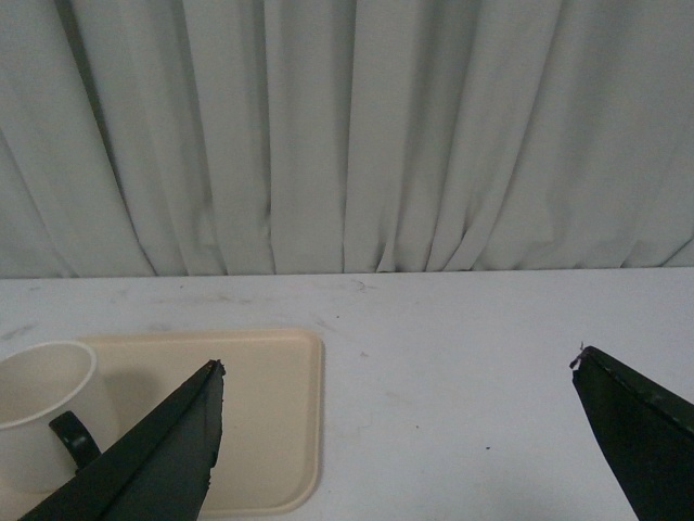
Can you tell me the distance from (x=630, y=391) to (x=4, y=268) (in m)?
0.784

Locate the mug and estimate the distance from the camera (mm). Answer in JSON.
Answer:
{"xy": [43, 413], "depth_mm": 309}

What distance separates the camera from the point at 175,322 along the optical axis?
547 mm

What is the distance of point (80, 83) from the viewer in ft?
1.563

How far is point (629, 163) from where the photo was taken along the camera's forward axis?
0.536 meters

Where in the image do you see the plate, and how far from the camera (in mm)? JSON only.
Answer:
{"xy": [266, 413], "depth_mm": 420}

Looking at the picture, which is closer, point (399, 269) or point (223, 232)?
point (223, 232)

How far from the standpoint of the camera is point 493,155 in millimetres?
520

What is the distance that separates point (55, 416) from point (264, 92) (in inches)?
14.48

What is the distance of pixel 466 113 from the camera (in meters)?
0.489

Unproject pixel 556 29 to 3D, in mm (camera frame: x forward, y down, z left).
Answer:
(447, -247, -219)

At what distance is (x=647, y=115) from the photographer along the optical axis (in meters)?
0.499

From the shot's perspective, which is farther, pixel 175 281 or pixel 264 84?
pixel 175 281

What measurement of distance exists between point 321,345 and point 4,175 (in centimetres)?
44.9

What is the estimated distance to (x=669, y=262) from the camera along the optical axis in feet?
2.122

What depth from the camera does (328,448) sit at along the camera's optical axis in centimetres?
38.6

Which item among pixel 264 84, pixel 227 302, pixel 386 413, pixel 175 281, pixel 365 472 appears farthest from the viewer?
pixel 175 281

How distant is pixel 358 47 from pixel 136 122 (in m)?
0.270

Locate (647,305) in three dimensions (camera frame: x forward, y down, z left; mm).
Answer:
(572, 53, -401)
